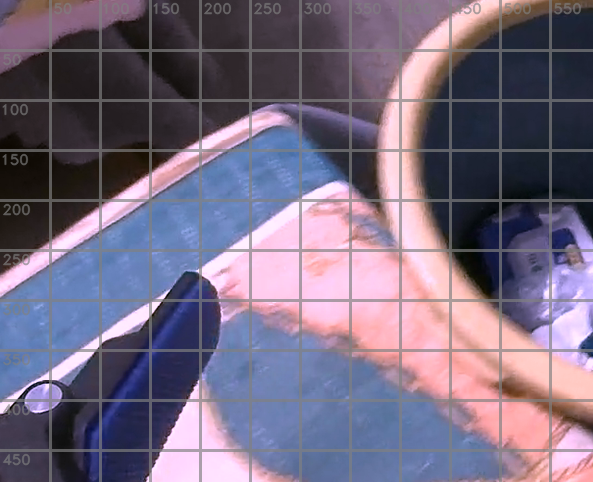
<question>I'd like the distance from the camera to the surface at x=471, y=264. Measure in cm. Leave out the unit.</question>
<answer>42.6</answer>
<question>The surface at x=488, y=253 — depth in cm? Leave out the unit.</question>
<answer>41.6</answer>
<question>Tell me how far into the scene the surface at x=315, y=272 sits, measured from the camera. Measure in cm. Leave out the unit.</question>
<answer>26.2</answer>
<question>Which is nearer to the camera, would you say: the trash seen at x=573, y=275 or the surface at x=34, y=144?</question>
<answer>trash seen at x=573, y=275</answer>
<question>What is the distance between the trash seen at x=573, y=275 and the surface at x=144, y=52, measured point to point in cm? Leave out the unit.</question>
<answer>38.7</answer>
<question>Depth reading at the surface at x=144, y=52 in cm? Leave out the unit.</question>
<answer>46.9</answer>
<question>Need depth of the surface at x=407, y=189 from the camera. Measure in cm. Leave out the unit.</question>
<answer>23.7</answer>
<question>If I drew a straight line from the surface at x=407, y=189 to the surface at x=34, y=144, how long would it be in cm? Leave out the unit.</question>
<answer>35.3</answer>
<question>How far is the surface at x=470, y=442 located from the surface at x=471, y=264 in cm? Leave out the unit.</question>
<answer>23.4</answer>
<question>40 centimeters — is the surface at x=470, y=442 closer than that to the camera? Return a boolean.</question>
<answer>True</answer>
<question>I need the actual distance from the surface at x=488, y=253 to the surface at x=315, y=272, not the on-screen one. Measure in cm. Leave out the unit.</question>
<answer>20.5</answer>
